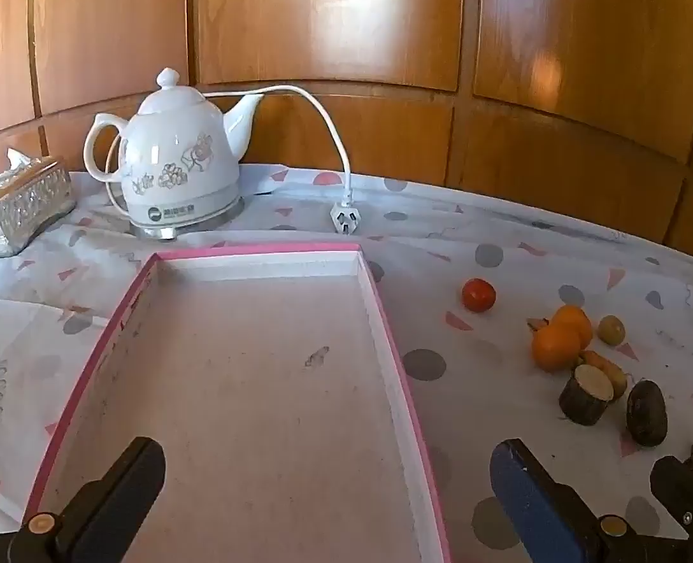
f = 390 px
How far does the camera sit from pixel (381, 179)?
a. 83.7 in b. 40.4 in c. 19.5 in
c
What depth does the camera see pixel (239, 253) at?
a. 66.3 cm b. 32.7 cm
b
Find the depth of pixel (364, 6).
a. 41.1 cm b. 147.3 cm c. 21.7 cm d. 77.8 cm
a
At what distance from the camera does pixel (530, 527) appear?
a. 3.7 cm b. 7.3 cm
b
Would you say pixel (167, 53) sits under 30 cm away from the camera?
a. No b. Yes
a
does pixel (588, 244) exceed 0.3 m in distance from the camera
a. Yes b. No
a
